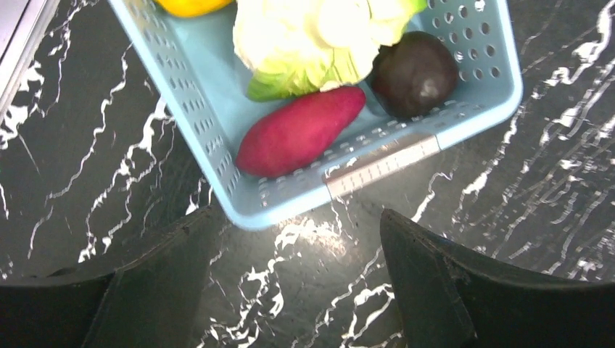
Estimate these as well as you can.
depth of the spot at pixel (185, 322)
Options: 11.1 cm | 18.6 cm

11.1 cm

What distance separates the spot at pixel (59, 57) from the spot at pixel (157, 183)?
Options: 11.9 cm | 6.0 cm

11.9 cm

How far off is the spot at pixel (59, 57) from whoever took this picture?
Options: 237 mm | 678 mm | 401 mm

237 mm

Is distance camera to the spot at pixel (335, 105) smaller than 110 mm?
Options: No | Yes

No

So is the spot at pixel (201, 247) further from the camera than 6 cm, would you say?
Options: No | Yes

Yes

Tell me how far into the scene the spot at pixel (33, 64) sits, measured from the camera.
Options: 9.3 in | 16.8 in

9.3 in

